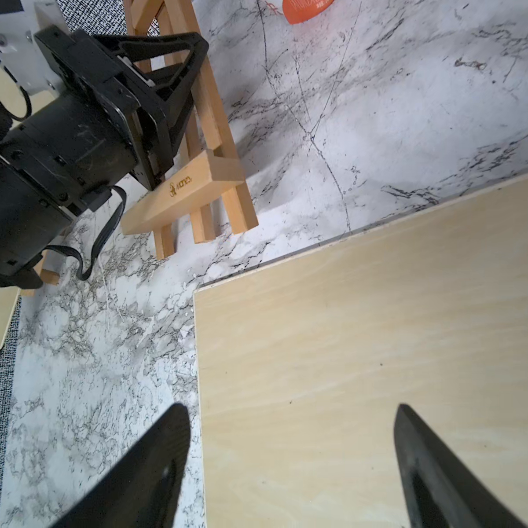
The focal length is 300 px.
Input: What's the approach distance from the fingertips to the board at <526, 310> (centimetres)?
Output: Something like 6.4 centimetres.
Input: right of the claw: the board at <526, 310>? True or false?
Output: true
